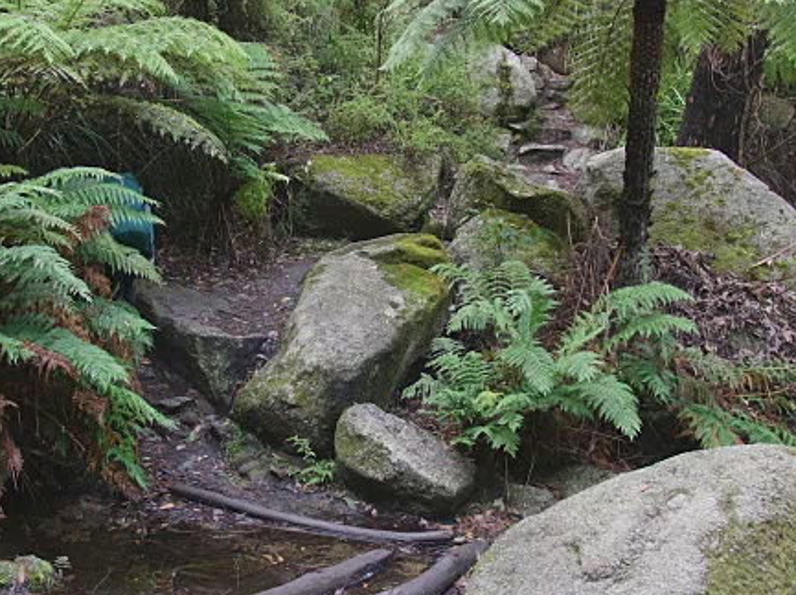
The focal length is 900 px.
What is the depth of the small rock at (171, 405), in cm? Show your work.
Edge pixels: (155, 408), (194, 399)
True size ≈ 22.9 cm
Apparent size = sqrt((194 - 155)^2 + (408 - 399)^2) = 40 px
Depth = focal length * true size / apparent size = 900 * 22.9 / 40 = 515.2 cm
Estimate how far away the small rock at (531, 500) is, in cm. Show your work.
Edge pixels: (505, 494), (556, 501)
True size ≈ 26.0 cm
Apparent size = sqrt((556 - 505)^2 + (501 - 494)^2) = 51 px
Depth = focal length * true size / apparent size = 900 * 26.0 / 51 = 458.8 cm
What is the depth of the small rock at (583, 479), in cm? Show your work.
Edge pixels: (555, 494), (609, 470)
True size ≈ 30.8 cm
Apparent size = sqrt((609 - 555)^2 + (494 - 470)^2) = 59 px
Depth = focal length * true size / apparent size = 900 * 30.8 / 59 = 469.8 cm
